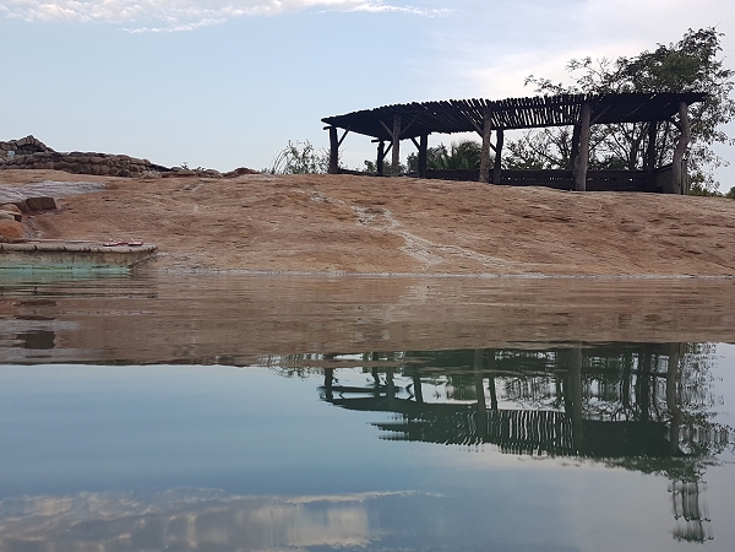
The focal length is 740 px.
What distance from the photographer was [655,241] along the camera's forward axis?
1366cm

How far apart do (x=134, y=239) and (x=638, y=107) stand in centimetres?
1231

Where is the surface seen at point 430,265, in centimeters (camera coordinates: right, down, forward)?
(93, -15, 1090)

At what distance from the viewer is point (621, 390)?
2.18 meters

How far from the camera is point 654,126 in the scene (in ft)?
64.3

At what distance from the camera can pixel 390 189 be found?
15298 millimetres

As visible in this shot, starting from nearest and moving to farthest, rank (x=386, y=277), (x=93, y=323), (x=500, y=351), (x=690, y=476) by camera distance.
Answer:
1. (x=690, y=476)
2. (x=500, y=351)
3. (x=93, y=323)
4. (x=386, y=277)

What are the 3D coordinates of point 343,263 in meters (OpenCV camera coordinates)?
(-0.34, -0.19, 10.68)

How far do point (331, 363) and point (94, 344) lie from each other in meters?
1.00

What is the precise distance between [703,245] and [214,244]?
8856 mm

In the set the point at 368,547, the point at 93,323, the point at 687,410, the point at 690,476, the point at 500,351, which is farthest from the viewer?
the point at 93,323

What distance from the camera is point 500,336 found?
11.0 ft

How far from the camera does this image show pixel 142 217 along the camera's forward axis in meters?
13.2

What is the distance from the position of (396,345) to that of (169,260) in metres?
8.16

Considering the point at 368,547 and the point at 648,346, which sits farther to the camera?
the point at 648,346

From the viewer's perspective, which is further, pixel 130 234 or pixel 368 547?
pixel 130 234

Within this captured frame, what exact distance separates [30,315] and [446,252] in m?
8.37

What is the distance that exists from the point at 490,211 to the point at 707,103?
63.4 feet

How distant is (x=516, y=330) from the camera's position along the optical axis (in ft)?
11.8

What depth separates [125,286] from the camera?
21.5 ft

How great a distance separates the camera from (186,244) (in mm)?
11902

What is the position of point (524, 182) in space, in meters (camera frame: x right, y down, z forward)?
(4.30, -2.56, 20.04)
